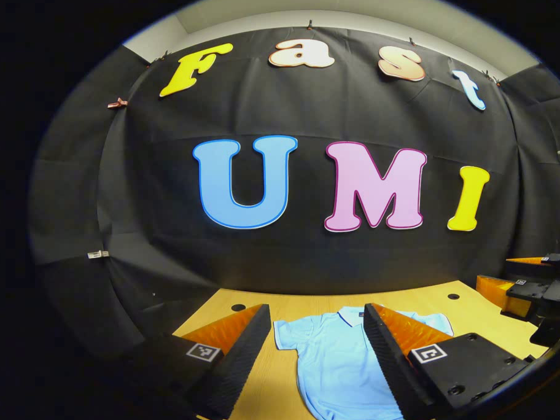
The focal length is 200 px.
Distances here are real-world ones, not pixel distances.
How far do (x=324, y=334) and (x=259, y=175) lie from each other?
0.548 metres

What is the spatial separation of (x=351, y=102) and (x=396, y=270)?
691mm

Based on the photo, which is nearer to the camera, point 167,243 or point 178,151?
point 178,151

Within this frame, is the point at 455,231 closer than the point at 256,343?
No

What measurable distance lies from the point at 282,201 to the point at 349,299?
1.545ft

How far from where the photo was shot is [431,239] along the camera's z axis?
554mm

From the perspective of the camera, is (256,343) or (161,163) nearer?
(256,343)

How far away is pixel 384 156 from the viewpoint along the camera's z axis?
21.27 inches

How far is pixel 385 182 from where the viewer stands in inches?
21.53

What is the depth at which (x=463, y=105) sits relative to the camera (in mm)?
462

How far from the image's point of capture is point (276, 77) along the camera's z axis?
54.1 cm

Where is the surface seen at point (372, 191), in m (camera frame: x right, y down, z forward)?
(0.276, -0.067, 0.554)

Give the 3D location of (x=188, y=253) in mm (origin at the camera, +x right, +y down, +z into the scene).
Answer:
(-343, 169, 655)

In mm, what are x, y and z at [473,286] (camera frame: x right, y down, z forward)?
(885, 415, 522)

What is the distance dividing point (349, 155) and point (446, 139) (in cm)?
41.2

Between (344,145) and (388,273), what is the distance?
1.731 feet

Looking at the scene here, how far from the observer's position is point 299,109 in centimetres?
54.8

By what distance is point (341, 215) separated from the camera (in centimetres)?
57.4

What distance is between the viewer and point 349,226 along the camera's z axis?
1.891 ft

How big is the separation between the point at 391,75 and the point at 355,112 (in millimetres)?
301

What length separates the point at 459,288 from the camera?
1.637ft
